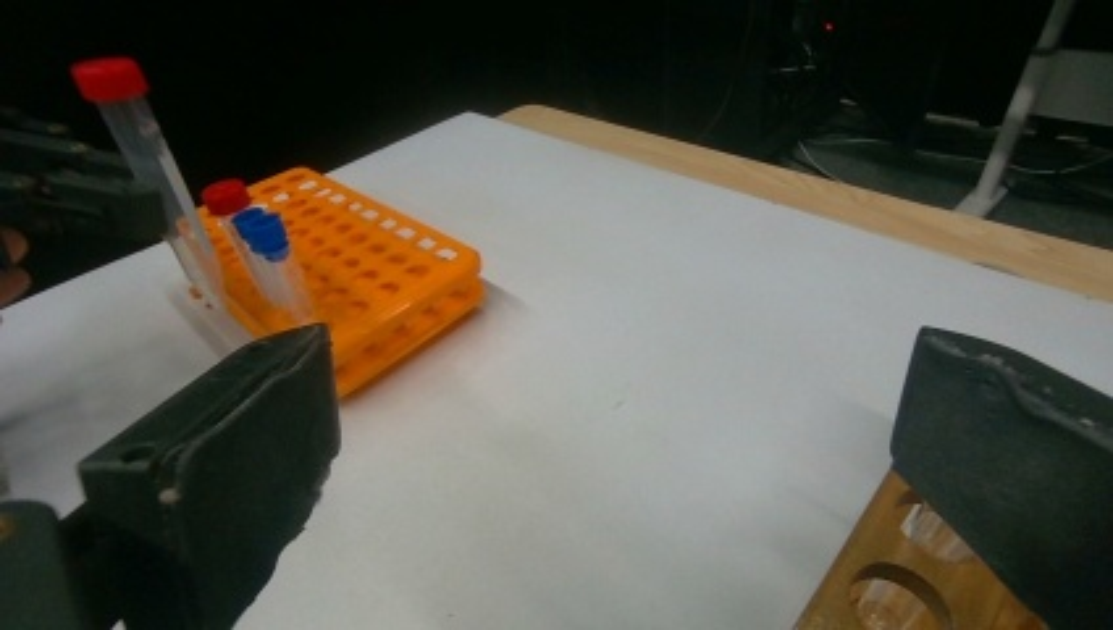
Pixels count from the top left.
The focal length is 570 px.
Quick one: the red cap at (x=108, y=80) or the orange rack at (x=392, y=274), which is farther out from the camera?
Farther: the orange rack
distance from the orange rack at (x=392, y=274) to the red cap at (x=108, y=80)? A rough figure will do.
Close to 0.16 meters.
